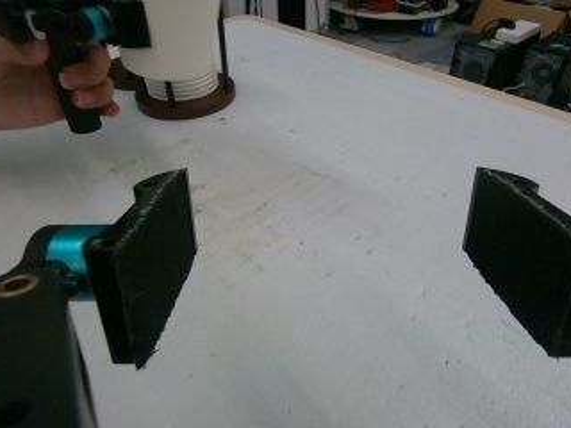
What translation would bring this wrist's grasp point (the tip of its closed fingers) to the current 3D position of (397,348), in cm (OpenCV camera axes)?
(4.4, 6.3, 8.5)

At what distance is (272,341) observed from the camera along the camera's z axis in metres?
0.203

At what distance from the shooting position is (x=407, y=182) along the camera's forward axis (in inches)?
11.94

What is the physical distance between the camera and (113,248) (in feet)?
0.228

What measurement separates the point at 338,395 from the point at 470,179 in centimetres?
20.8

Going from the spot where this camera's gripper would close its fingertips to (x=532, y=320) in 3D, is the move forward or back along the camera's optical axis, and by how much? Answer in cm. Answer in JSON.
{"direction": "back", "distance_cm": 2.9}

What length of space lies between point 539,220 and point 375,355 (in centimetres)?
13.4

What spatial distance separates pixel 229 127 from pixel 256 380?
0.259 m

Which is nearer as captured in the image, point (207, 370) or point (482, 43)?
point (207, 370)

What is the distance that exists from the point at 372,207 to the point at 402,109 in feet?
0.552

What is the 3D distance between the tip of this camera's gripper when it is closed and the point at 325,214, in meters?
0.166

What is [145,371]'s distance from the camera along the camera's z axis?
0.634ft

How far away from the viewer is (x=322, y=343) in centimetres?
20.1

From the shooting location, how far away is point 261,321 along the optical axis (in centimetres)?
21.3

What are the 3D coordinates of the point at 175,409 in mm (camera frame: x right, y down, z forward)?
(-50, 89, 179)

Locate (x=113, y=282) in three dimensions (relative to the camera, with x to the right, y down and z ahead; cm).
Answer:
(-3.1, 1.2, 7.0)

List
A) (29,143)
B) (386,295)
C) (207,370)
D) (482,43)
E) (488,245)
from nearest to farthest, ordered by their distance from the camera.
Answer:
(488,245) < (207,370) < (386,295) < (29,143) < (482,43)

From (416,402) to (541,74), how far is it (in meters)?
1.670

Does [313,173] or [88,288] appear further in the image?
[313,173]

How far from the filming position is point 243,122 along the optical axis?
1.281 feet

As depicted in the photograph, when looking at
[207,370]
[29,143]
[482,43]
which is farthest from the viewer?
[482,43]

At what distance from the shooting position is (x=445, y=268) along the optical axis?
0.236 m

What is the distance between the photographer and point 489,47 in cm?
137.5

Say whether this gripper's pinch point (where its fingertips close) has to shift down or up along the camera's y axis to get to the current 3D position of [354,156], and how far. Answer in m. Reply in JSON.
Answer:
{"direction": "up", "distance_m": 0.057}

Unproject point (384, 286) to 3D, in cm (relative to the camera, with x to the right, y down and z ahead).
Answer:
(5.9, 4.3, 22.7)

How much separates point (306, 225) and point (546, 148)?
0.236 metres

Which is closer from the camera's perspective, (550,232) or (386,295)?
(550,232)
